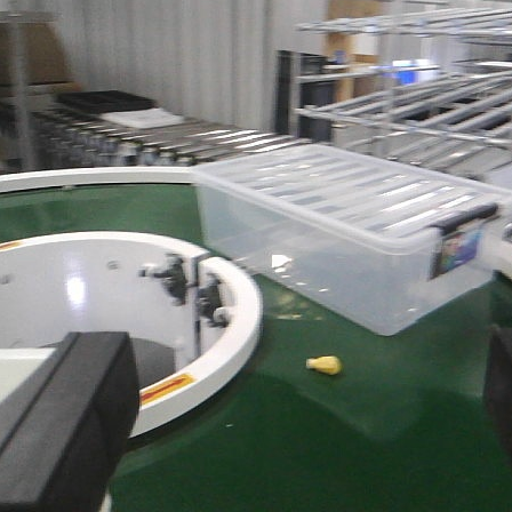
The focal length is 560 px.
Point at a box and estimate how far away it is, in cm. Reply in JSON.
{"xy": [382, 240], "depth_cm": 83.8}
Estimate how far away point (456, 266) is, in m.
0.978
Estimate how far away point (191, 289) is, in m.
1.124
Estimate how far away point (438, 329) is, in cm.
92.8
